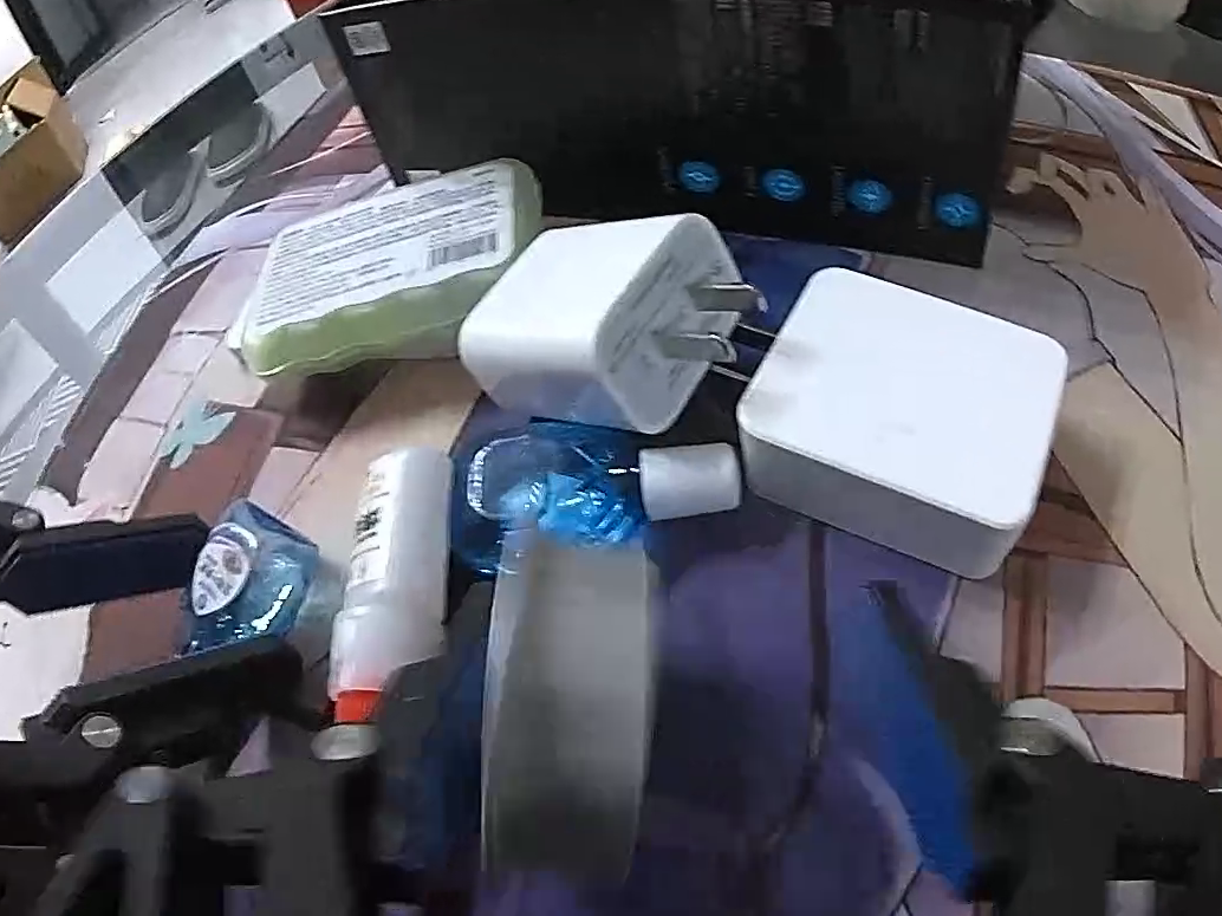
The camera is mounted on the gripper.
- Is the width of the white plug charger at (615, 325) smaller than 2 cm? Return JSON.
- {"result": false}
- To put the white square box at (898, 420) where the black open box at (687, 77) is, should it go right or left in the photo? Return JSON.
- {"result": "left"}
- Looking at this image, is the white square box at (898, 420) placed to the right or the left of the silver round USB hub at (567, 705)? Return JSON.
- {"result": "right"}
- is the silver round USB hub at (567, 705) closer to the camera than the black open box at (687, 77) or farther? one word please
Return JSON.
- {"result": "closer"}
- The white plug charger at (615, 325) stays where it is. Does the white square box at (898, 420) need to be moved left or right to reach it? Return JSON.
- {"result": "left"}
